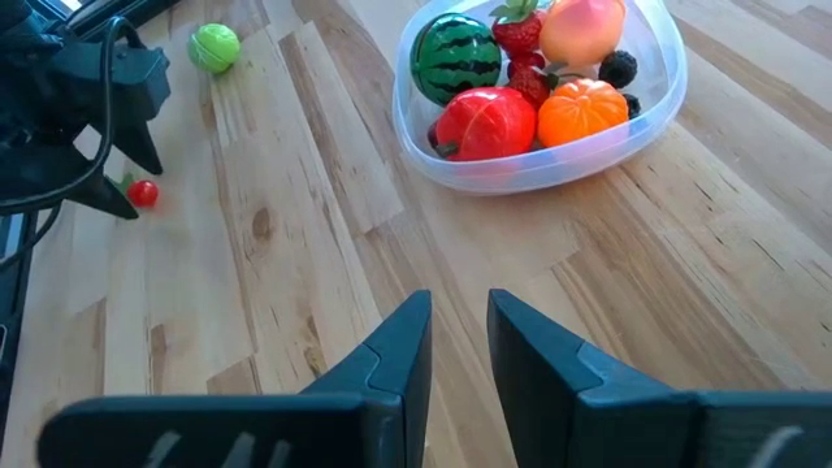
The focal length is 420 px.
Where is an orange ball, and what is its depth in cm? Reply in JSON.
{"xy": [581, 111], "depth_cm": 25.5}
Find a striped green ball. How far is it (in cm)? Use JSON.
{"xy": [456, 55], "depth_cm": 28.5}
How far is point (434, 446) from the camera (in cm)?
22.9
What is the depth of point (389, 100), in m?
0.36
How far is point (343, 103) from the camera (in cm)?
38.0
